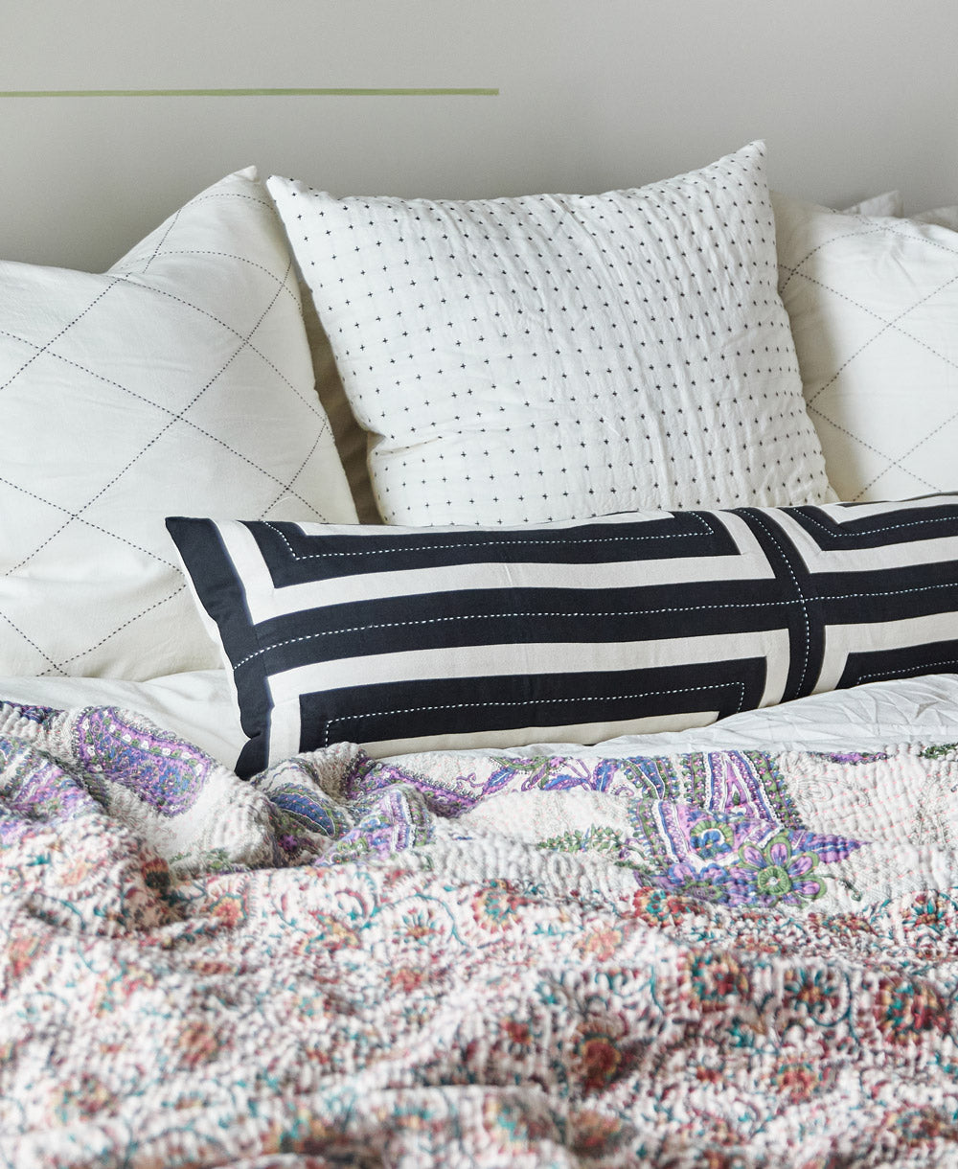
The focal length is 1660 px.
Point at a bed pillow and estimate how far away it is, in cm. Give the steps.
Pixel: (562, 345)
Endpoints: (319, 317), (796, 378)
Size in pixels = sqrt((796 - 319)^2 + (378 - 317)^2) = 481 px
Physical size: about 48.0 cm
Distance from the camera = focal length * physical size / size in pixels = 1660 * 48.0 / 481 = 165.7 cm
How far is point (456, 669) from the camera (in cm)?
135.4
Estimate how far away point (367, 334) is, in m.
1.641
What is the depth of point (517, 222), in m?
1.708
